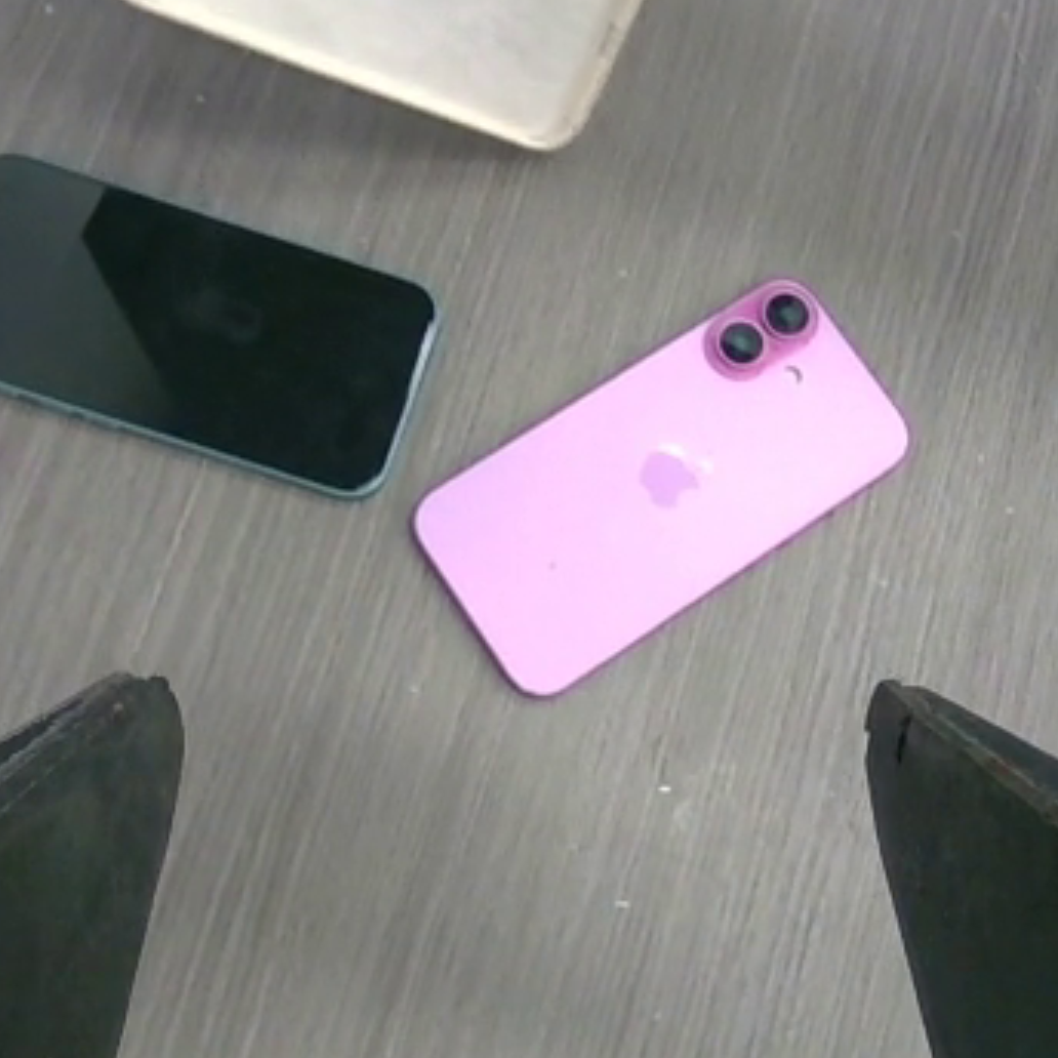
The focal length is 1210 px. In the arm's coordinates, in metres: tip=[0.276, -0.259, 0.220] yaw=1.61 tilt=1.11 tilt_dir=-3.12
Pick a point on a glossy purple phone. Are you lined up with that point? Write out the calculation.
Glossy purple phone: at (613, 515)
Where the gripper would land, going straight down: (496, 784)
Error right in the image ≈ 0.034 m
Error up in the image ≈ 0.079 m
Image right, in the arm's axes = (cos(yaw), sin(yaw)) = (cos(1.61), sin(1.61)) = (-0.039, 0.999)
Image up, in the arm's axes = (-sin(yaw), cos(yaw)) = (-0.999, -0.039)
Move = error right × image right + error up × image up = 0.034 × (-0.039, 0.999) + 0.079 × (-0.999, -0.039) = (-0.080, 0.031) m
Goal = tip + move = (0.276, -0.259) + (-0.080, 0.031) = (0.196, -0.228) m
Length of the move = √((-0.080)² + 0.031²) = 0.086 m
Lined up (within 0.02 m)? 0.086 ≥ 0.02, so no
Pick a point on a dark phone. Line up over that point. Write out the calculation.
Dark phone: at (93, 299)
Where the gripper would land, going straight down: (496, 784)
Error right in the image ≈ -0.121 m
Error up in the image ≈ 0.141 m
Image right, in the arm's axes = (cos(yaw), sin(yaw)) = (cos(1.61), sin(1.61)) = (-0.039, 0.999)
Image up, in the arm's axes = (-sin(yaw), cos(yaw)) = (-0.999, -0.039)
Move = error right × image right + error up × image up = -0.121 × (-0.039, 0.999) + 0.141 × (-0.999, -0.039) = (-0.136, -0.126) m
Goal = tip + move = (0.276, -0.259) + (-0.136, -0.126) = (0.140, -0.385) m
Length of the move = √((-0.136)² + (-0.126)²) = 0.185 m
Lined up before the move (within 0.02 m)? 0.185 ≥ 0.02, so no
